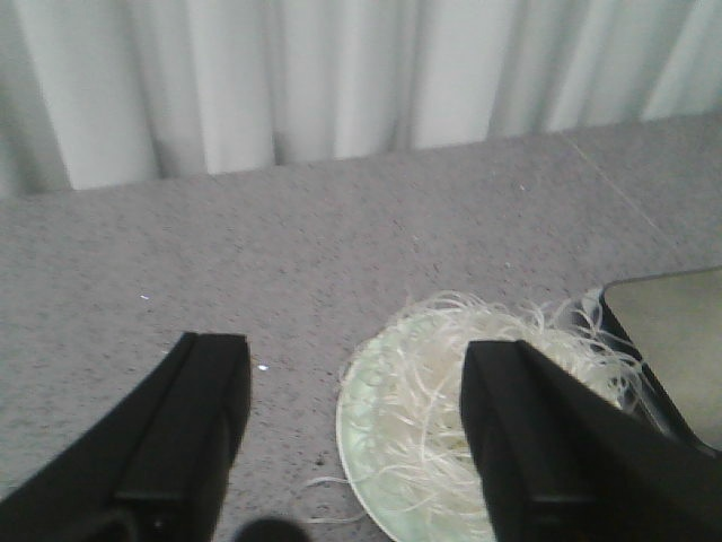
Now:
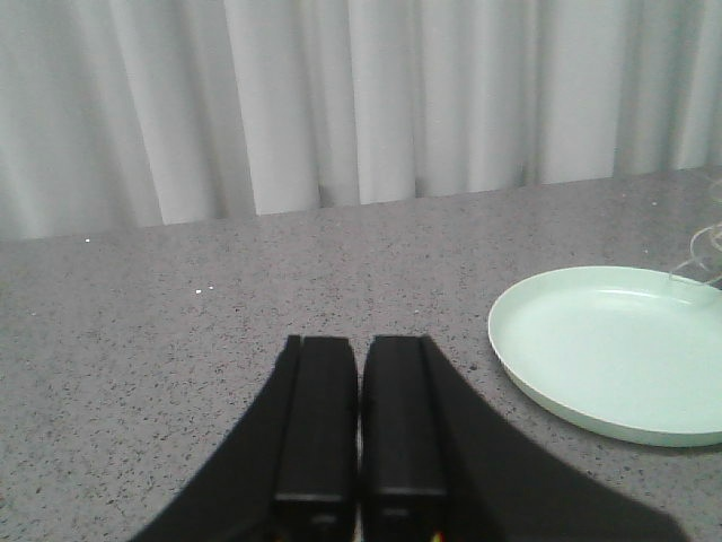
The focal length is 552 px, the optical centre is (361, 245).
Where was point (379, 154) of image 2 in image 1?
[227, 115]
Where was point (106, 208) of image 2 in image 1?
out of view
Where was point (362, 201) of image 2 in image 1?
[209, 166]
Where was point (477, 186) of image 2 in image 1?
[344, 150]
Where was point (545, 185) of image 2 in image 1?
[417, 150]
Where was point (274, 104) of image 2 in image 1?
[79, 52]
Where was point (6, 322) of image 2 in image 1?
out of view
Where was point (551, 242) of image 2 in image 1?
[416, 249]
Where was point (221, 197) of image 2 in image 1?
[23, 155]
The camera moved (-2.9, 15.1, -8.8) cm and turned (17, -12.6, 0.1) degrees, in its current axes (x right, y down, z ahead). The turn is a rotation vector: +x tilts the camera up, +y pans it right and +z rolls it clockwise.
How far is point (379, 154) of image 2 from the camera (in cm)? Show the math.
Match in image 1: (227, 115)
Lens distortion: small
Without the rotation = (227, 115) rotated by (-17, 12.6, -0.1) degrees = (353, 283)
Disparity in y = 283 - 154 = 129 px
Pixels from centre = 283 - 245 = 38 px
Depth = (focal length * move down - pixels from centre * move ahead) / disparity = (552 * 15.1 - 38 * (-8.8)) / 129 = (8335.2 - (-334.4)) / 129 = 8669.6 / 129 = 67.2 cm
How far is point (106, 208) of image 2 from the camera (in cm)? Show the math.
Match in image 1: out of view, so can't triangulate
Depth: about 71.1 cm
